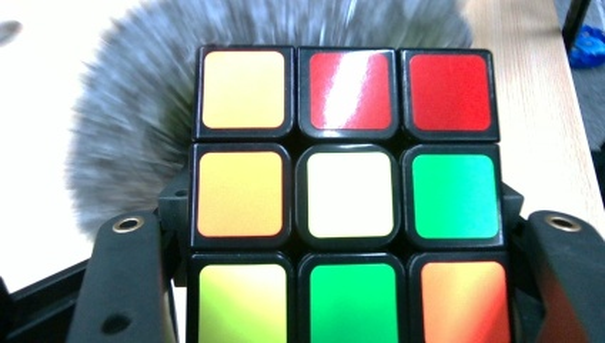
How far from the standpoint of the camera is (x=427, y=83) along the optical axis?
72 millimetres

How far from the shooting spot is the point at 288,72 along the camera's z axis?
0.073 metres

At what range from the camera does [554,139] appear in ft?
0.637

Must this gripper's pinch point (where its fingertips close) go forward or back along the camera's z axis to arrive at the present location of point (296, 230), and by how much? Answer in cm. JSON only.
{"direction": "back", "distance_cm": 4.1}

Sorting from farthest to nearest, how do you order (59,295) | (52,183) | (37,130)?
(37,130) > (52,183) > (59,295)

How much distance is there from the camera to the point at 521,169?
0.185 m

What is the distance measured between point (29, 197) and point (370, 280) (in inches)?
9.63

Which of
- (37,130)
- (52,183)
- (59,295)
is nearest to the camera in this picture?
(59,295)

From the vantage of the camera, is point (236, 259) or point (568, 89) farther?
point (568, 89)

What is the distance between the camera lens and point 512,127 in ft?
0.659

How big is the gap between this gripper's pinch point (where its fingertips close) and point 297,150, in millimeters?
37

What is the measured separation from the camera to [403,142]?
0.244 ft

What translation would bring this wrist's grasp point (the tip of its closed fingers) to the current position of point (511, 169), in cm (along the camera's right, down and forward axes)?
(11.7, -0.3, 7.4)

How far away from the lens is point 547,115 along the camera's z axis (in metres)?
0.204

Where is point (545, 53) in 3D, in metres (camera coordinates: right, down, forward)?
(0.184, -0.089, 0.232)

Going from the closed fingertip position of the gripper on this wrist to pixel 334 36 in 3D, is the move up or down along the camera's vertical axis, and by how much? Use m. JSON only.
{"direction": "up", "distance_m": 0.042}

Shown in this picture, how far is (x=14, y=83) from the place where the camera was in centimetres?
27.2

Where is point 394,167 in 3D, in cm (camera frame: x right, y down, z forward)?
(2.1, -0.1, 7.0)

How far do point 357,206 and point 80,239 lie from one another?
0.194 meters

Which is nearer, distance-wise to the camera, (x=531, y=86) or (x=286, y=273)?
(x=286, y=273)

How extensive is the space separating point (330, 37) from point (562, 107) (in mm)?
202

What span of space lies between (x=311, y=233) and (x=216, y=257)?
0.022m

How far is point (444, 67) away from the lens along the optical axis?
7.3 centimetres

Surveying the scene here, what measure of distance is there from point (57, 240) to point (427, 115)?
0.223 m

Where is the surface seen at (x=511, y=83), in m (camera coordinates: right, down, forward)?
(0.150, -0.063, 0.220)

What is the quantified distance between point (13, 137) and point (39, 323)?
0.831 feet

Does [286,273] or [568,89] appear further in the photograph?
[568,89]
